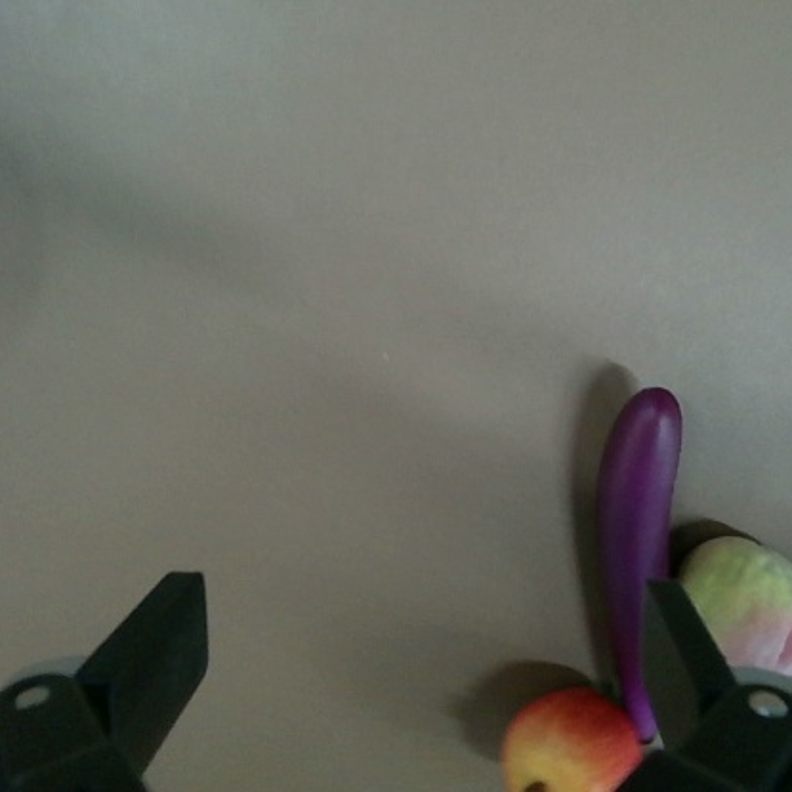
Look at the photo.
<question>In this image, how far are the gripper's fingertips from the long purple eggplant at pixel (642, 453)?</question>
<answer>23.0 centimetres</answer>
